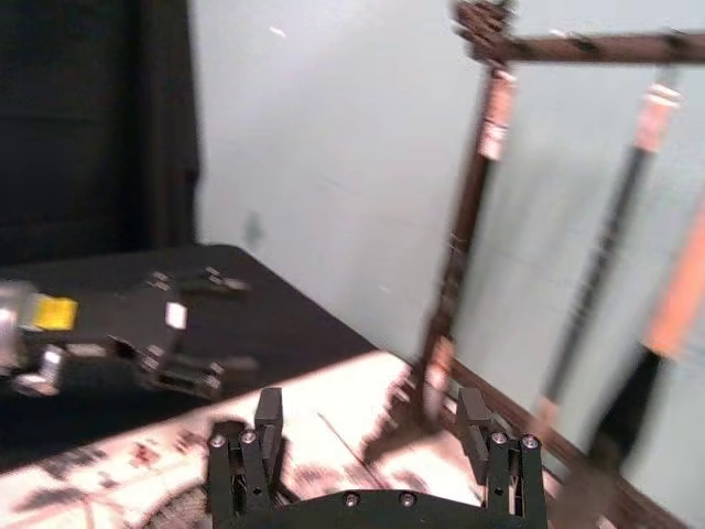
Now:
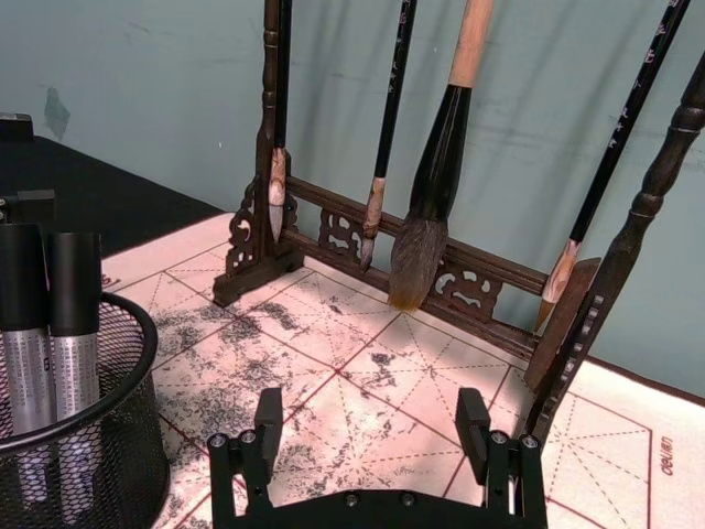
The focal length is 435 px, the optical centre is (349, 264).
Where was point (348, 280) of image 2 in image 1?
hidden
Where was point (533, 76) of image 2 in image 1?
out of view
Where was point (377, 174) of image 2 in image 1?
[547, 397]
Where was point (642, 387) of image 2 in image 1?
out of view
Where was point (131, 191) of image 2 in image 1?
[300, 314]
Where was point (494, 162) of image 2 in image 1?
[683, 382]
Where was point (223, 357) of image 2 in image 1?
out of view
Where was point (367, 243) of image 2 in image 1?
hidden
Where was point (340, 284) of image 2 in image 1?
hidden
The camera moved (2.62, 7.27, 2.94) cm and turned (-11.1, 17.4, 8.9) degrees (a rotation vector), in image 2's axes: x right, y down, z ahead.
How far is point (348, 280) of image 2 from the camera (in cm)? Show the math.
Match in image 1: hidden, so can't triangulate
Depth ~ 42.8 cm
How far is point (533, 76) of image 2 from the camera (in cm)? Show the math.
Match in image 1: out of view, so can't triangulate
Depth ~ 32.5 cm
